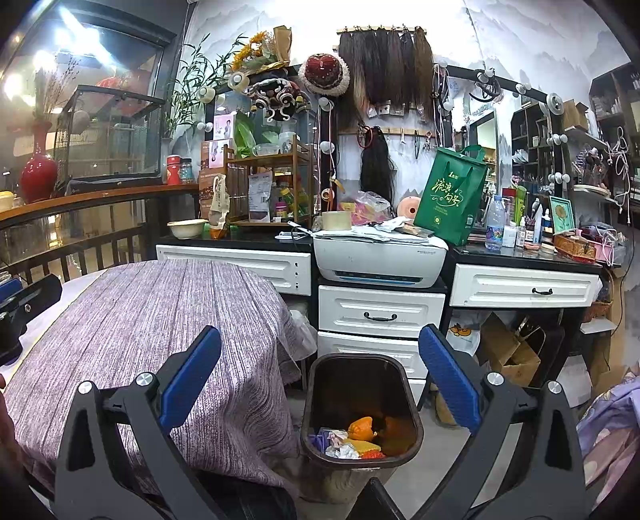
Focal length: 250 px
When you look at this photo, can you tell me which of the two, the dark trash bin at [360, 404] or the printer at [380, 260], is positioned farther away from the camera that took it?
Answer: It's the printer.
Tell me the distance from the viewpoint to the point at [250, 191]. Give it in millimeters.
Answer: The point at [250, 191] sits about 1070 millimeters away.
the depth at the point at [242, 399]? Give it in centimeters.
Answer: I'd estimate 24.6 centimeters.
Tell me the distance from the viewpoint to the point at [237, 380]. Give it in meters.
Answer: The depth is 0.251 meters.
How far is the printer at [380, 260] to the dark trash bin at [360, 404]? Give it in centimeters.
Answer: Around 42.0 centimeters.
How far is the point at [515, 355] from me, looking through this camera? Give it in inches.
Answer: Maybe 31.6 inches.
